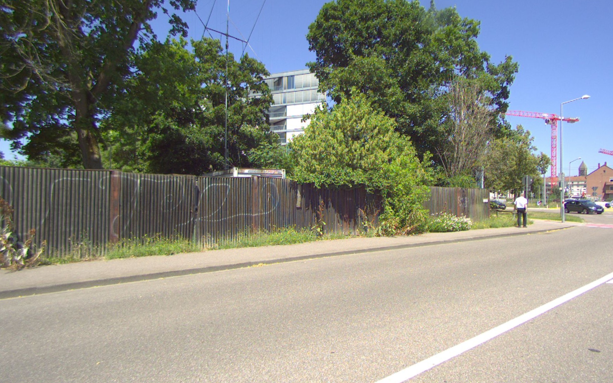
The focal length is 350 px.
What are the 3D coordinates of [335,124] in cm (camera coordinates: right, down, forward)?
(154, -342, 1866)

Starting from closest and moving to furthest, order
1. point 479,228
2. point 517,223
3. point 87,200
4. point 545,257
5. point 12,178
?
point 12,178
point 87,200
point 545,257
point 479,228
point 517,223

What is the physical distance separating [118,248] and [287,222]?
5.17 meters

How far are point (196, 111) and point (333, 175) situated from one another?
2001 cm

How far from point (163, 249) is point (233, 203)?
253cm

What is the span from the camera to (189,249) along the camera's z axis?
9326 mm

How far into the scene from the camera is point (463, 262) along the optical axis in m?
8.37

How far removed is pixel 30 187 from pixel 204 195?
3.97 m

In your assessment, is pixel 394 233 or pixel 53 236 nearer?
pixel 53 236

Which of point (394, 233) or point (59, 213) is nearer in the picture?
point (59, 213)

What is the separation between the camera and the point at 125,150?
44061 mm

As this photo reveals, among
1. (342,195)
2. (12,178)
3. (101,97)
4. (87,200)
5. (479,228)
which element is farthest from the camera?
(479,228)

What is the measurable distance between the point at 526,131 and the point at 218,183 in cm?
3682

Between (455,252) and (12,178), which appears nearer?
(12,178)

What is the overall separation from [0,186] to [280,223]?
7185 mm

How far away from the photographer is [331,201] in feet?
43.0

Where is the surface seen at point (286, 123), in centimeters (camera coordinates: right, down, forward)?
(-449, -1474, 7981)

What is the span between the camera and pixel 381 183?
1447cm

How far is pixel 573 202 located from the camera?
39.8 m

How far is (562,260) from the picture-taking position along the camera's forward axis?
8.69 meters

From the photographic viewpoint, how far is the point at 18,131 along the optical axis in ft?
53.6

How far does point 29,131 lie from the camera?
1668cm

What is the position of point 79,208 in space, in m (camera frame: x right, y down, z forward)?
(-5.35, 0.39, 8.16)
